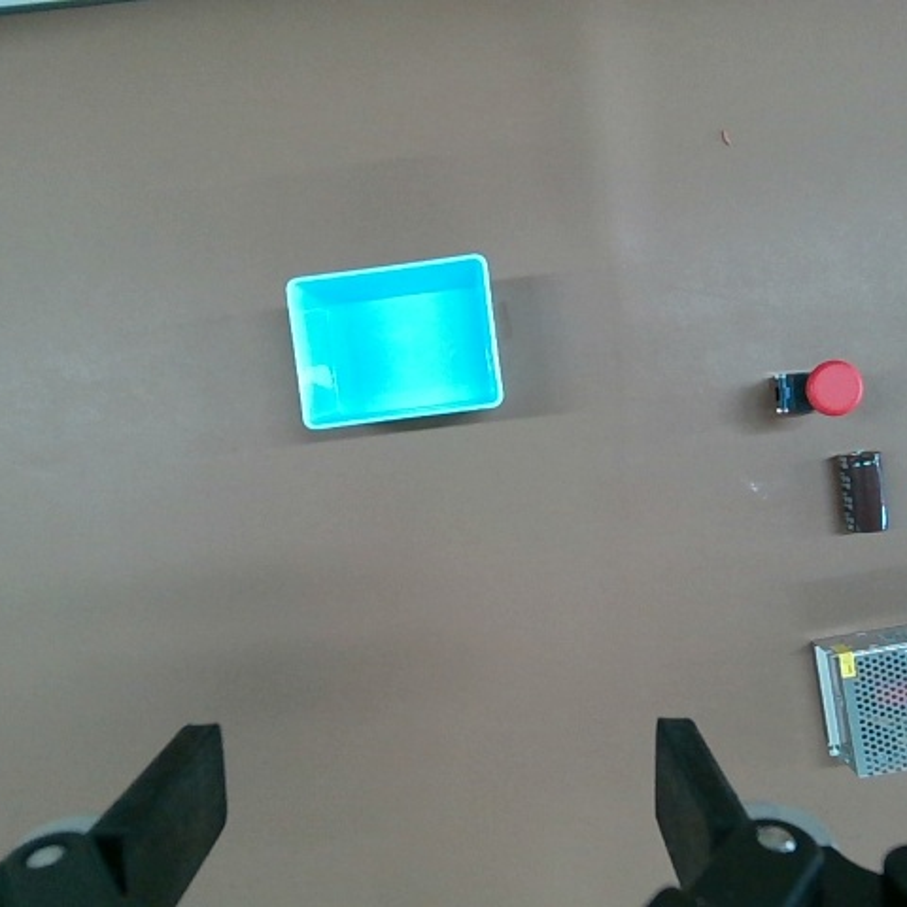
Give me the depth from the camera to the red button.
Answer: About 501 mm.
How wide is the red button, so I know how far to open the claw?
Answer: About 38 mm.
